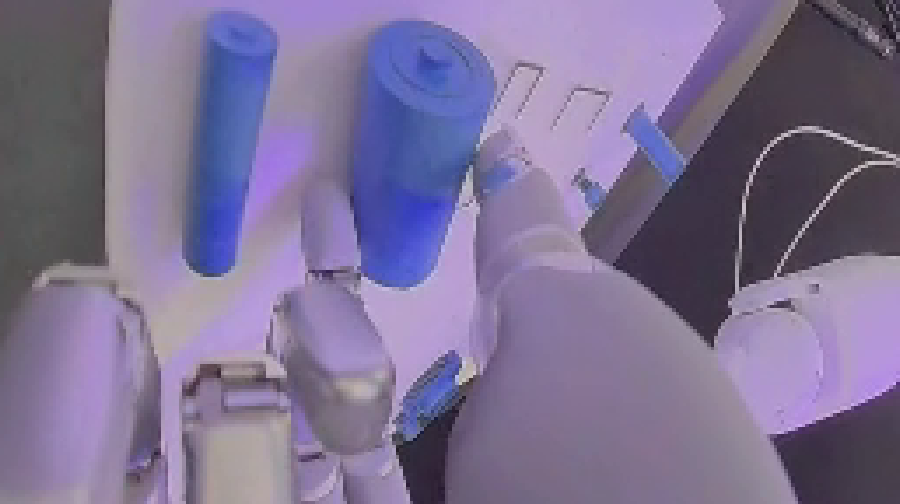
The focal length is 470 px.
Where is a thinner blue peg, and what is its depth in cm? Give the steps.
Pixel: (229, 141)
Endpoints: (206, 275), (244, 15)
Size in the image = sqrt((244 - 206)**2 + (275 - 15)**2) = 263 px
Actual size ~ 4.9 cm
Depth = focal length * actual size / size in the image = 470 * 4.9 / 263 = 8.8 cm
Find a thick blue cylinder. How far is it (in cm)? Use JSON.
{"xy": [414, 148], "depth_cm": 10.9}
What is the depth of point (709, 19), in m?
0.285
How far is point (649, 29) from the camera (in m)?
0.227
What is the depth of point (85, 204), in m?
0.087
